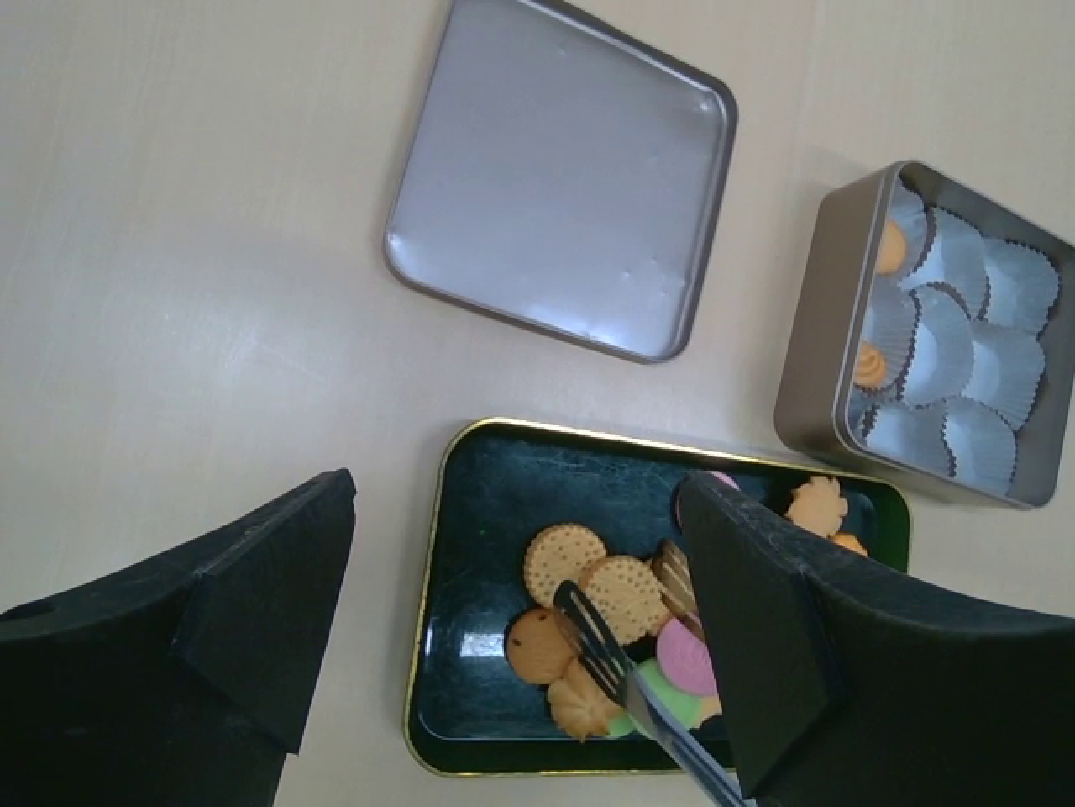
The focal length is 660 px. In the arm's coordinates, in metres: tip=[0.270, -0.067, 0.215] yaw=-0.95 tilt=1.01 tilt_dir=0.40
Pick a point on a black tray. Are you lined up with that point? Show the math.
Black tray: pixel (516, 478)
Going straight down, the gripper lands at: (403, 478)
Error right in the image ≈ 0.061 m
Error up in the image ≈ -0.001 m
Image right, in the arm's axes = (cos(yaw), sin(yaw)) = (cos(-0.95), sin(-0.95)) = (0.582, -0.813)
Image up, in the arm's axes = (-sin(yaw), cos(yaw)) = (0.813, 0.582)
Move = error right * image right + error up * image up = 0.061 * (0.582, -0.813) + (-0.001) * (0.813, 0.582) = (0.035, -0.050) m
Target = tip + move = (0.270, -0.067) + (0.035, -0.050) = (0.305, -0.117) m
Distance to move = sqrt(0.035^2 + (-0.050)^2) = 0.061 m
Lined up (within 0.02 m)? 0.061 >= 0.02, so no
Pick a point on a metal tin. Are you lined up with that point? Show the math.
Metal tin: pixel (561, 189)
Going straight down, the gripper lands at: (403, 478)
Error right in the image ≈ 0.087 m
Error up in the image ≈ 0.164 m
Image right, in the arm's axes = (cos(yaw), sin(yaw)) = (cos(-0.95), sin(-0.95)) = (0.582, -0.813)
Image up, in the arm's axes = (-sin(yaw), cos(yaw)) = (0.813, 0.582)
Move = error right * image right + error up * image up = 0.087 * (0.582, -0.813) + 0.164 * (0.813, 0.582) = (0.184, 0.025) m
Target = tip + move = (0.270, -0.067) + (0.184, 0.025) = (0.454, -0.042) m
Distance to move = sqrt(0.184^2 + 0.025^2) = 0.186 m
Lined up (within 0.02 m)? 0.186 >= 0.02, so no
